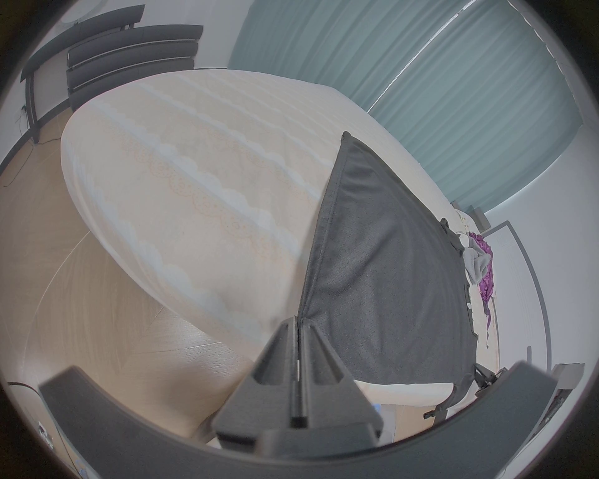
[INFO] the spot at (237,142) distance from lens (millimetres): 161
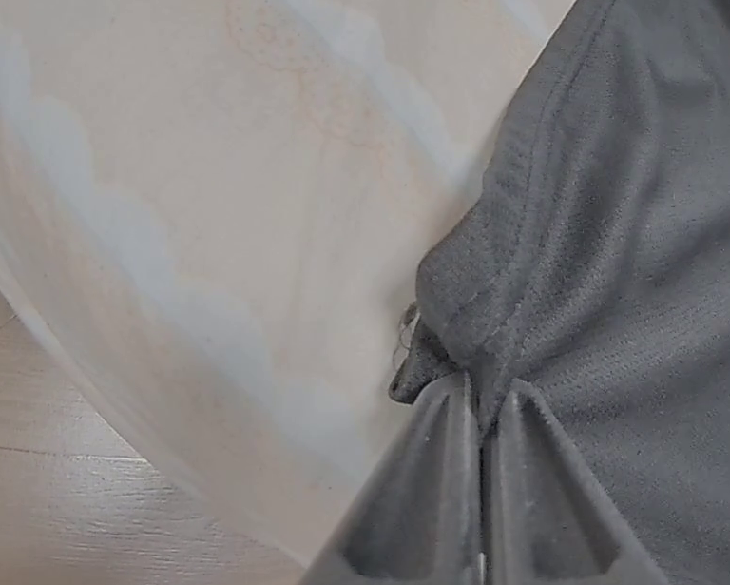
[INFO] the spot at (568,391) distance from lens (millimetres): 124
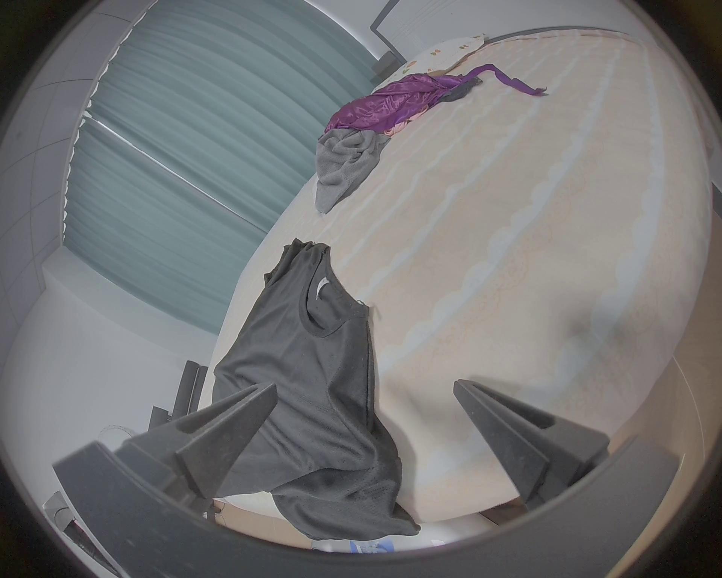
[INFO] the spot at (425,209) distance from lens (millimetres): 193
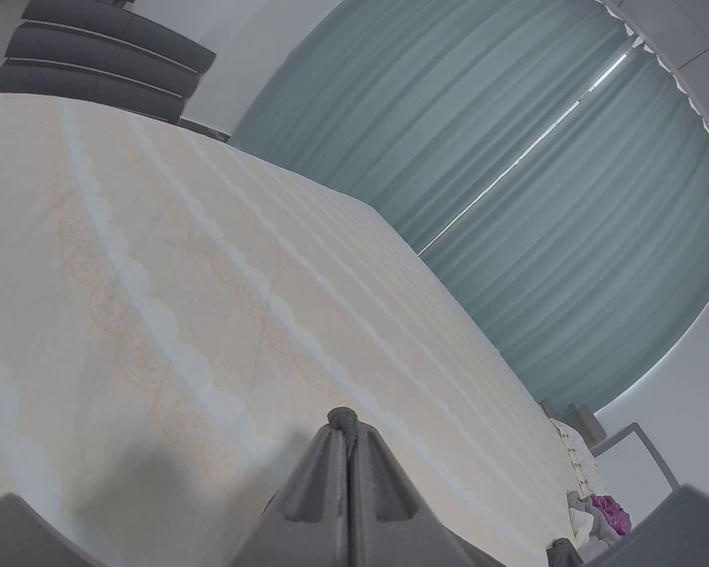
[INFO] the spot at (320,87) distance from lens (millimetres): 1392
